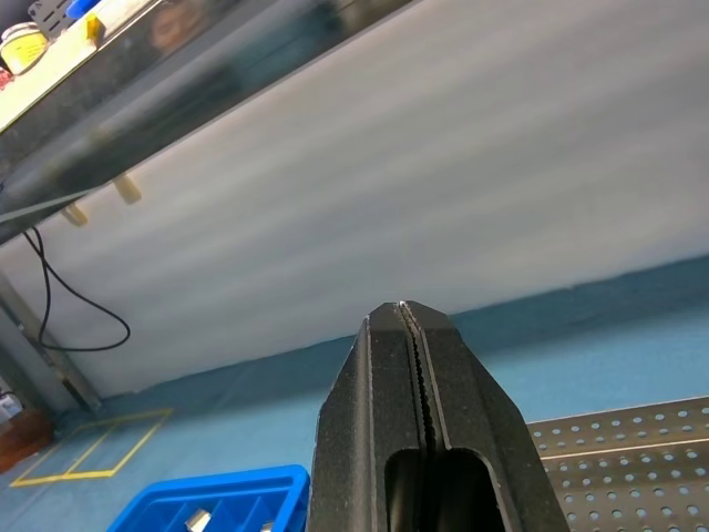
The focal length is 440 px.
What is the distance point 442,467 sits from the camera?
0.200ft

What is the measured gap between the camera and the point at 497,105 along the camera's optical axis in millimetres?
534

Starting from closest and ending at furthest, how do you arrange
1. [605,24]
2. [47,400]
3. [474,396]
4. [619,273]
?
[474,396] → [605,24] → [619,273] → [47,400]

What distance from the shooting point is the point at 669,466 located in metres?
0.32

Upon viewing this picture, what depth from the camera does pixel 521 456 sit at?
6.1 centimetres

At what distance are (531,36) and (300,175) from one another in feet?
1.10

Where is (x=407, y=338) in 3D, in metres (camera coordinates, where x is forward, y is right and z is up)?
(0.078, 0.010, -0.013)

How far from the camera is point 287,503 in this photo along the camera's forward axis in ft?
1.19

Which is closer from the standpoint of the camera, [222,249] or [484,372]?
[484,372]

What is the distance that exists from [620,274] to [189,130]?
1.935 feet

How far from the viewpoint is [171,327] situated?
82.4 centimetres

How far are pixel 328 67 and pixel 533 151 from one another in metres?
0.28

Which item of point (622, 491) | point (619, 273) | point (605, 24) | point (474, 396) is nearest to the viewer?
point (474, 396)

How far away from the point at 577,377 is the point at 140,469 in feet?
2.00

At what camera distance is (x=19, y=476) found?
2.608 ft

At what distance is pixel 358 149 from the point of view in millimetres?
595

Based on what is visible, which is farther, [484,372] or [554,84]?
[554,84]

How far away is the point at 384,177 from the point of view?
60.3 cm

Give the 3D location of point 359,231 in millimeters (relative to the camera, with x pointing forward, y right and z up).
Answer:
(645, 16, 51)

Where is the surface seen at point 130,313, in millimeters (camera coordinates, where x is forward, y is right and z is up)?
(830, -417, -90)

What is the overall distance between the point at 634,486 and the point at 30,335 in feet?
3.36

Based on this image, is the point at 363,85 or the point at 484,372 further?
the point at 363,85
